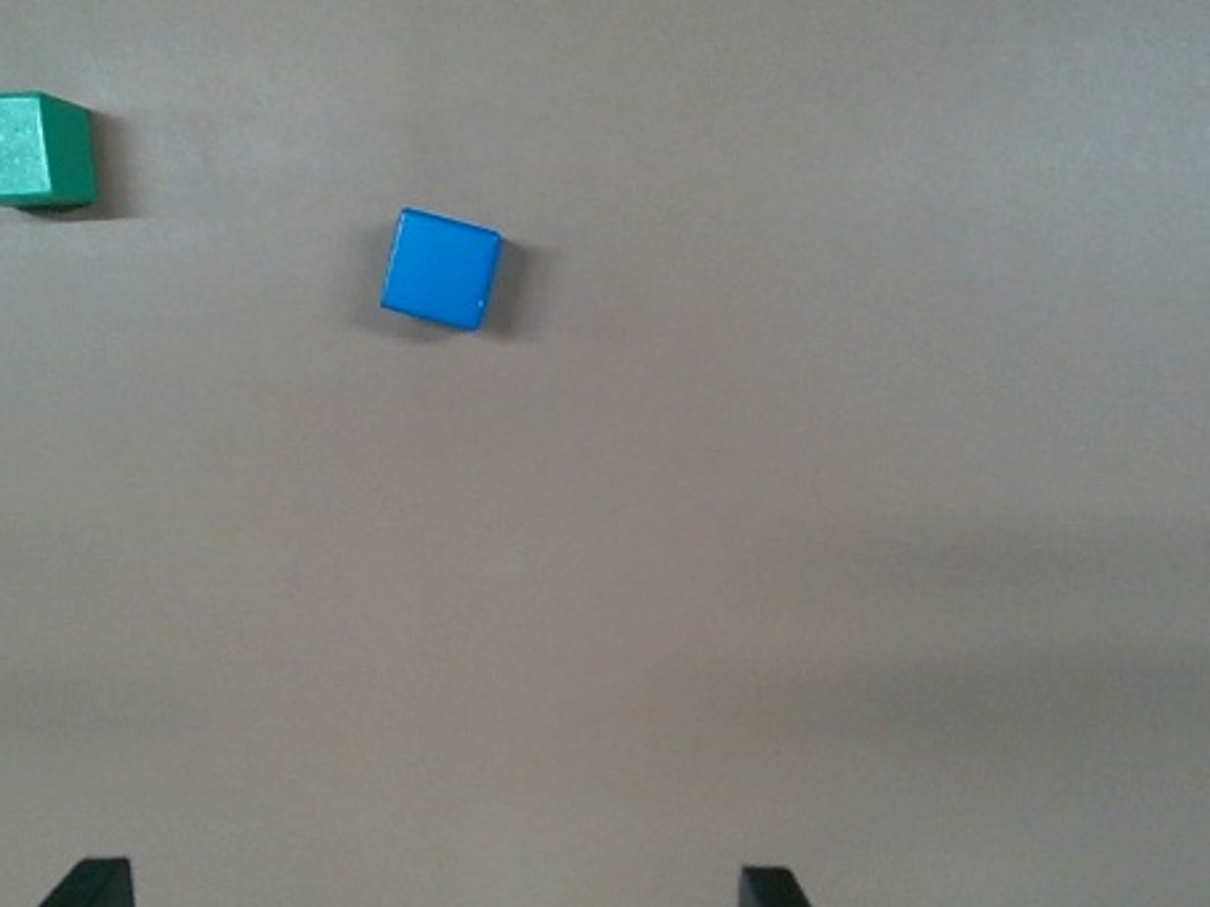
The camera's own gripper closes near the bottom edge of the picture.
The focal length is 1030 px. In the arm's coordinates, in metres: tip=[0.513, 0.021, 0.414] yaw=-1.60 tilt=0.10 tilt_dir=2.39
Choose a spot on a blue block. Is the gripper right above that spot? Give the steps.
Blue block: pixel (440, 275)
Where the gripper would land: (537, 480)
Gap right in the picture ~ -0.043 m
Gap up in the picture ~ 0.110 m
Picture right, in the arm's axes = (cos(yaw), sin(yaw)) = (cos(-1.60), sin(-1.60)) = (-0.029, -1.000)
Picture up, in the arm's axes = (-sin(yaw), cos(yaw)) = (1.000, -0.029)
Move = gap right * picture right + gap up * picture up = -0.043 * (-0.029, -1.000) + 0.110 * (1.000, -0.029) = (0.111, 0.040) m
Goal = tip + move = (0.513, 0.021) + (0.111, 0.040) = (0.624, 0.061) m
Distance to move = sqrt(0.111**2 + 0.040**2) = 0.118 m
Lined up (within 0.02 m)? 0.118 >= 0.02, so no
